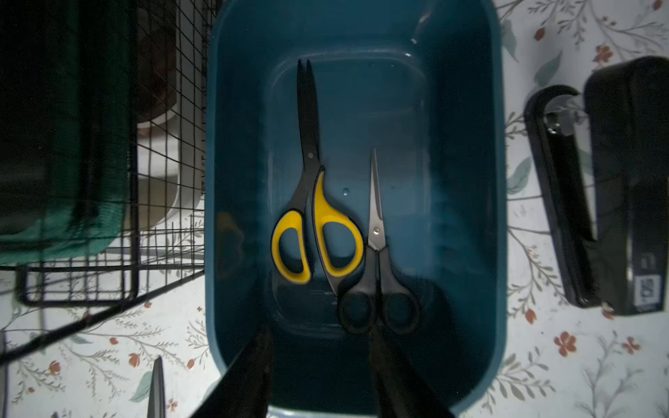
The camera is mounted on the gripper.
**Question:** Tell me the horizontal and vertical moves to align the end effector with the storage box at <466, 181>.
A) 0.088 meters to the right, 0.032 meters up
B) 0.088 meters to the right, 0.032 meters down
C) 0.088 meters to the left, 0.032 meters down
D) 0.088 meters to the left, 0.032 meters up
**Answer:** A

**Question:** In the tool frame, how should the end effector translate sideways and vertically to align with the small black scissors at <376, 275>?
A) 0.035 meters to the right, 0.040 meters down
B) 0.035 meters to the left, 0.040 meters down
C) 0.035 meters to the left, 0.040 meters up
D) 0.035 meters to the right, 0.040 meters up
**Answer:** A

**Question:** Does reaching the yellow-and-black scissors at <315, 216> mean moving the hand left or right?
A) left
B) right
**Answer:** A

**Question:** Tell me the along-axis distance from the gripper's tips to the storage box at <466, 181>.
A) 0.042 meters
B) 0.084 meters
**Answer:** B

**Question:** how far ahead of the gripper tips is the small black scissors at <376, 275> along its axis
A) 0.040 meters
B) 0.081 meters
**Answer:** B

